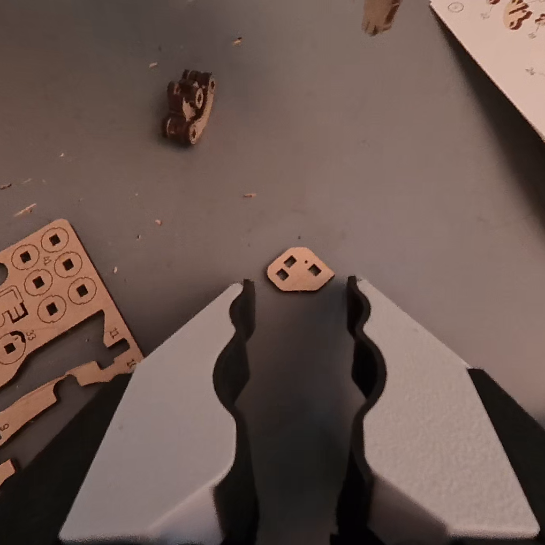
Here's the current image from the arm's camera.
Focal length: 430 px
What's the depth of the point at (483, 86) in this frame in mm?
184
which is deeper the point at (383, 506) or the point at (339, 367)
point at (339, 367)
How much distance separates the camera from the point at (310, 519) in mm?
128
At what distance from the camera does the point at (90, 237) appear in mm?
175
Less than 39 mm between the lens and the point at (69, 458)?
no
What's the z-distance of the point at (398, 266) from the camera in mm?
157
